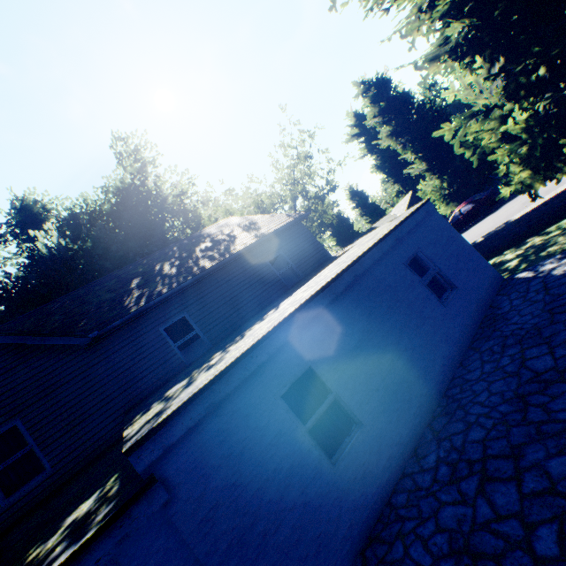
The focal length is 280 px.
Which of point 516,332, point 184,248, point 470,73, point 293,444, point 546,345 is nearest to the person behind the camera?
point 293,444

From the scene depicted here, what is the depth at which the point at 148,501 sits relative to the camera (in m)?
3.69

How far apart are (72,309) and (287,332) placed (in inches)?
410

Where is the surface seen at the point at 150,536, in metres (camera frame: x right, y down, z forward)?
(-3.37, 6.46, 7.21)

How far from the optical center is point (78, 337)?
8.23 m

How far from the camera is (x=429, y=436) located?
5.35 m

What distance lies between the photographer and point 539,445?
3.68m

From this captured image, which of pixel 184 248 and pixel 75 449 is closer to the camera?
pixel 75 449

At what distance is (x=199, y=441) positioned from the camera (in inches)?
166

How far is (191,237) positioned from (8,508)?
1314 centimetres

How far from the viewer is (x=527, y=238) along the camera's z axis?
1044 cm

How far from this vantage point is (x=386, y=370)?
5922mm

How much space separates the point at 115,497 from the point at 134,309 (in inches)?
246

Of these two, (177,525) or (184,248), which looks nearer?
(177,525)

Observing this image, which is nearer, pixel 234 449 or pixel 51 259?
pixel 234 449

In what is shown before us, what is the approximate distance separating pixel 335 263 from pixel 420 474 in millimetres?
5791

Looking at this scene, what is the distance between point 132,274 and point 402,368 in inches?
486

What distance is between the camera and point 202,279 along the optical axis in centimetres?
1072

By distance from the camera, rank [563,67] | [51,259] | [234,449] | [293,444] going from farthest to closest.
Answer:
1. [51,259]
2. [563,67]
3. [293,444]
4. [234,449]

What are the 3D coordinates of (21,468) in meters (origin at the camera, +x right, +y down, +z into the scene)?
(-6.65, 4.71, 7.20)

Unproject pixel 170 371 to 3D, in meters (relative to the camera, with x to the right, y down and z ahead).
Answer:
(-3.60, 2.84, 9.03)

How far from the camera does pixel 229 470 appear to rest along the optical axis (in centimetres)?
420

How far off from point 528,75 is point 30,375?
15320mm
